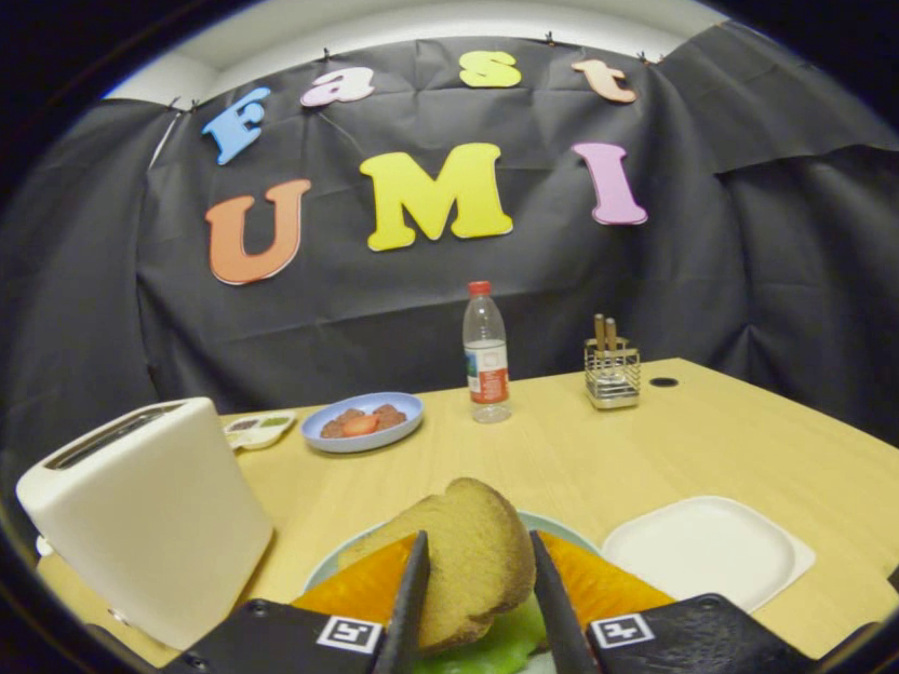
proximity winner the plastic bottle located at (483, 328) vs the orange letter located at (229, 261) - The plastic bottle
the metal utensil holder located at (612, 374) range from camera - 21.1 inches
